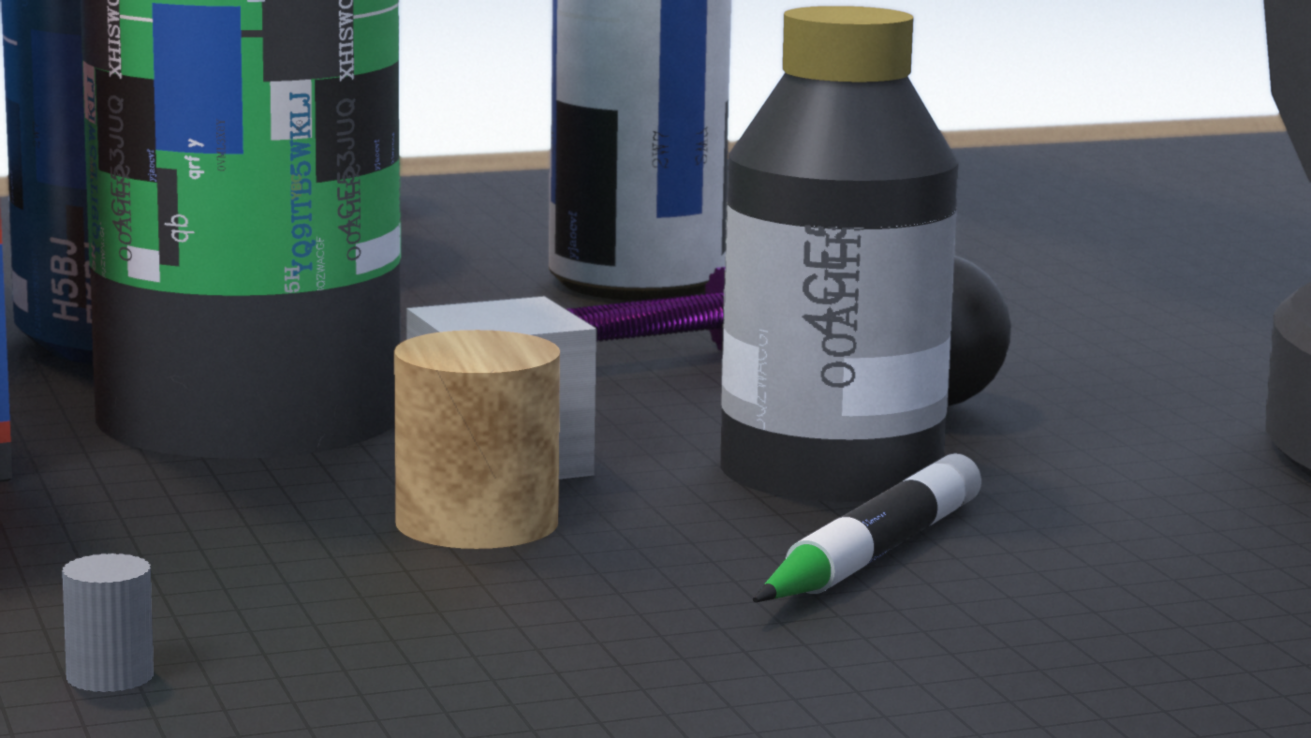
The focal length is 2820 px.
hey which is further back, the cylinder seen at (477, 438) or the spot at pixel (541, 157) The spot at pixel (541, 157).
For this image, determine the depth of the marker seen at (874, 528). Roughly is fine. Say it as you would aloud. Sixty centimetres.
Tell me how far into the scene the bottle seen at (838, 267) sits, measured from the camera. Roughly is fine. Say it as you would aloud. Sixty-three centimetres.
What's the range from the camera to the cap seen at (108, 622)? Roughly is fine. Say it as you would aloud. Fifty-three centimetres.
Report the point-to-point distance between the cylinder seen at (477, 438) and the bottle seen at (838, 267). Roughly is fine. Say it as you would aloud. Nine centimetres.
